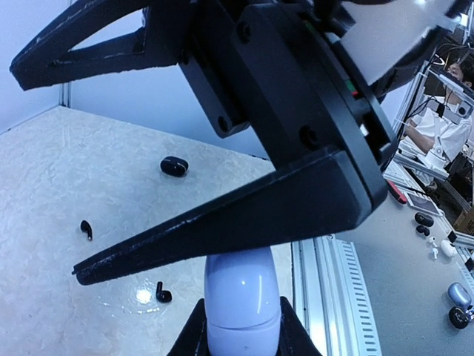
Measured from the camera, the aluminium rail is 33.3 cm away.
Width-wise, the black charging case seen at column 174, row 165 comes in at 3.9 cm.
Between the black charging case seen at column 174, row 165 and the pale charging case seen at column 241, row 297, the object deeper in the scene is the black charging case.
